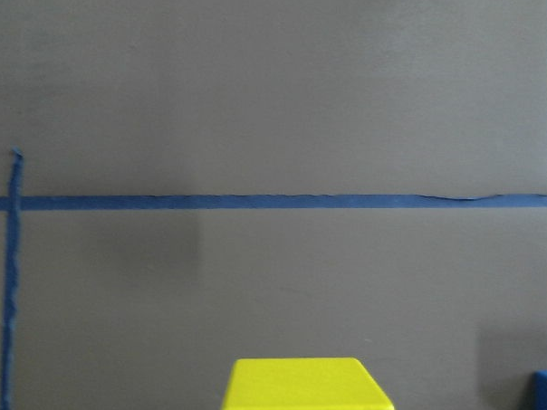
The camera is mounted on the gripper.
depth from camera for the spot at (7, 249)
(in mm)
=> 280 mm
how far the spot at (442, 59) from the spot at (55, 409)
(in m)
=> 0.367 m
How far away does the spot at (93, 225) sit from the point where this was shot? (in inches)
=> 11.2 in
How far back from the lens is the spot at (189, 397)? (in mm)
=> 284 mm
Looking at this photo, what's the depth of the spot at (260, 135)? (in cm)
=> 29.9 cm
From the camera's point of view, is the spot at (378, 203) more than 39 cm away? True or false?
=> false
